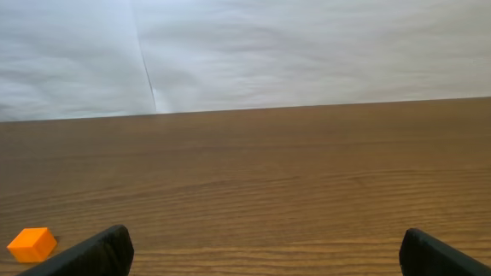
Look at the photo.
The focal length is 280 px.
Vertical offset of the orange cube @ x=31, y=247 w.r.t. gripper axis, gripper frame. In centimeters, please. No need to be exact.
down by 15 centimetres

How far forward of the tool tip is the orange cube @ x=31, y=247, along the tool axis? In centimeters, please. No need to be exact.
14 centimetres

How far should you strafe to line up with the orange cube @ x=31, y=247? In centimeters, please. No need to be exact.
left by 25 centimetres

